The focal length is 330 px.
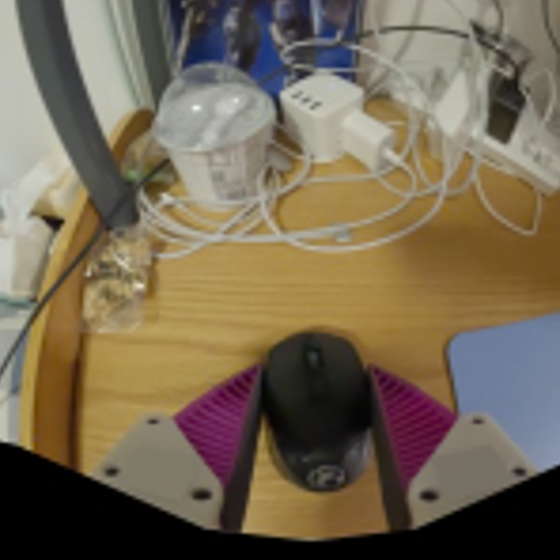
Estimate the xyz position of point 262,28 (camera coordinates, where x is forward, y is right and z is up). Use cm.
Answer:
(24.3, -2.2, 23.1)

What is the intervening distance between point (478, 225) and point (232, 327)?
0.231 m

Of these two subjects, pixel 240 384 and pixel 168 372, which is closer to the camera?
pixel 240 384

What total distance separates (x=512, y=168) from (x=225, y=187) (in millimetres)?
304

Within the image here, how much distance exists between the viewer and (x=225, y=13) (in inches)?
8.94

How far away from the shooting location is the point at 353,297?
23.7 centimetres

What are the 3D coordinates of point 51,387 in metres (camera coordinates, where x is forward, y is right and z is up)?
(0.180, -0.163, -0.081)

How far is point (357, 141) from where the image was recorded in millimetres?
273

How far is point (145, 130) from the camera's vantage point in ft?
1.105

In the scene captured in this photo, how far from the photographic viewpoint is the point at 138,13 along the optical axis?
0.776 ft

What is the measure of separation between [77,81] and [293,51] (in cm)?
20.6

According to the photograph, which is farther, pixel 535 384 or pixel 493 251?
pixel 493 251

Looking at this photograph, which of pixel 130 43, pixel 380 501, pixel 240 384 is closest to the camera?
pixel 240 384

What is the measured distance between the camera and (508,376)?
19.3 cm

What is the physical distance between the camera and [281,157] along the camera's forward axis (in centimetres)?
29.9

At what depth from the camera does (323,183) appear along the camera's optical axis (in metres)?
0.293

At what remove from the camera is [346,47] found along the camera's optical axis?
25.5cm

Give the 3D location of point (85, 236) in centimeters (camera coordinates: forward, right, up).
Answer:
(24.2, -16.5, 3.1)

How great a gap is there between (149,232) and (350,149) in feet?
0.650

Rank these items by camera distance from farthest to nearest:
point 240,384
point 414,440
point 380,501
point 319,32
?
point 319,32
point 380,501
point 240,384
point 414,440

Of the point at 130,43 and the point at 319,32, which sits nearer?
the point at 319,32

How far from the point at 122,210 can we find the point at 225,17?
200 mm

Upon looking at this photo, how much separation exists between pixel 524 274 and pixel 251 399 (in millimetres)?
251
